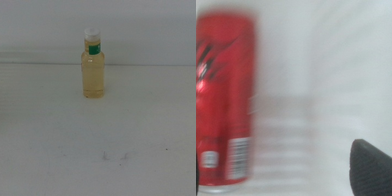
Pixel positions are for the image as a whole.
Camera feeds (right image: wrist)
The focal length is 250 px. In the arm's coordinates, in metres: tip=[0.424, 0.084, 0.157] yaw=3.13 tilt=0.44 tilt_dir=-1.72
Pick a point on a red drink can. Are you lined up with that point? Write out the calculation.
Red drink can: at (223, 102)
Spot straight below the gripper: (263, 131)
Error right in the picture ≈ -0.032 m
Error up in the picture ≈ 0.030 m
Picture right, in the arm's axes = (cos(yaw), sin(yaw)) = (cos(3.13), sin(3.13)) = (-1.000, 0.012)
Picture up, in the arm's axes = (-sin(yaw), cos(yaw)) = (-0.012, -1.000)
Move = error right × picture right + error up × picture up = -0.032 × (-1.000, 0.012) + 0.030 × (-0.012, -1.000) = (0.032, -0.030) m
Goal = tip + move = (0.424, 0.084) + (0.032, -0.030) = (0.456, 0.054) m
Distance to move = √(0.032² + (-0.030)²) = 0.044 m
Lined up (within 0.02 m)? 0.044 ≥ 0.02, so no
